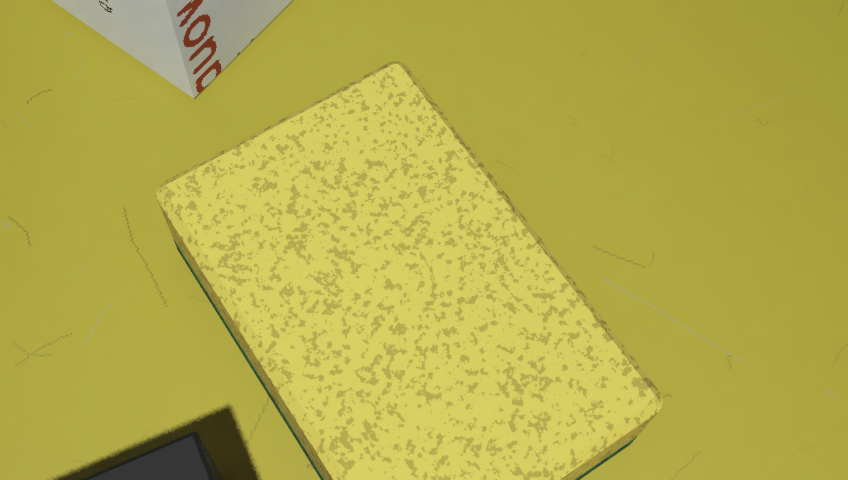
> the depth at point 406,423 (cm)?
19.6 centimeters.
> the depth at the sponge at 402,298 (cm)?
20.7 centimeters.
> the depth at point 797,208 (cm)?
25.0 centimeters.
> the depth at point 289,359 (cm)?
20.0 centimeters.
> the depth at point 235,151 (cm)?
21.9 centimeters.
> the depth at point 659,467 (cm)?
22.3 centimeters.
